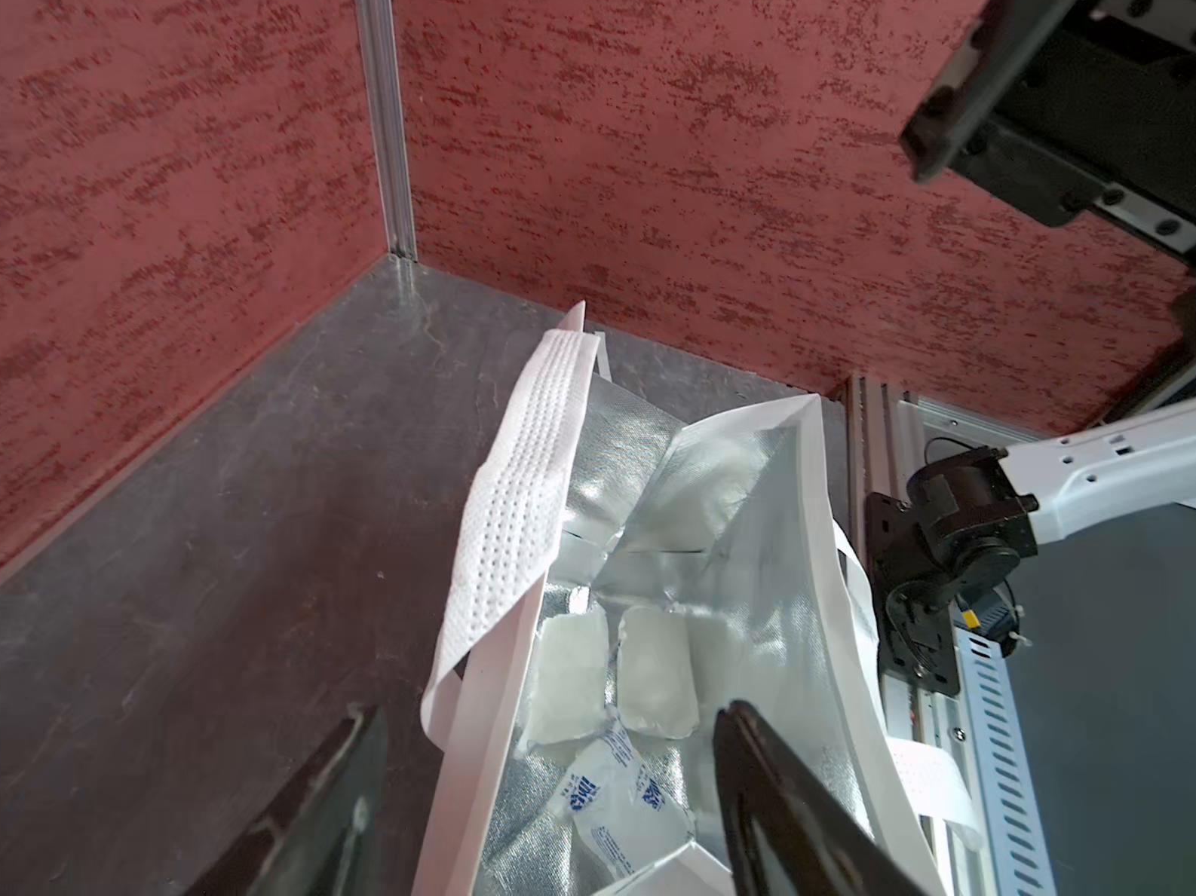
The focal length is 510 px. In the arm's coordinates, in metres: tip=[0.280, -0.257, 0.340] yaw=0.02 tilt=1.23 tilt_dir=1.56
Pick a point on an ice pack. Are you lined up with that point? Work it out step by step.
Ice pack: at (654, 665)
Going straight down, the gripper lands at: (509, 887)
Offset right in the image ≈ 0.109 m
Offset up in the image ≈ 0.127 m
Image right, in the arm's axes = (cos(yaw), sin(yaw)) = (cos(0.02), sin(0.02)) = (1.000, 0.020)
Image up, in the arm's axes = (-sin(yaw), cos(yaw)) = (-0.020, 1.000)
Move = offset right * image right + offset up * image up = 0.109 * (1.000, 0.020) + 0.127 * (-0.020, 1.000) = (0.106, 0.129) m
Goal = tip + move = (0.280, -0.257) + (0.106, 0.129) = (0.386, -0.128) m
Length of the move = sqrt(0.106^2 + 0.129^2) = 0.167 m
Lined up (within 0.02 m)? 0.167 >= 0.02, so no
